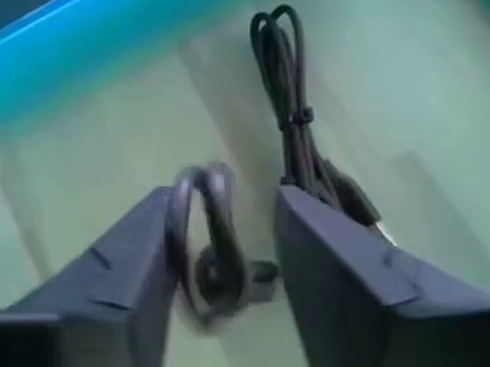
Would the hand remain short of the pale green bin at (445, 151) following a 6 in forward move along its axis?
Answer: no
Sideways move to line up with the pale green bin at (445, 151), please. Give it in inches.
Answer: It comes to 4.1 in to the right.
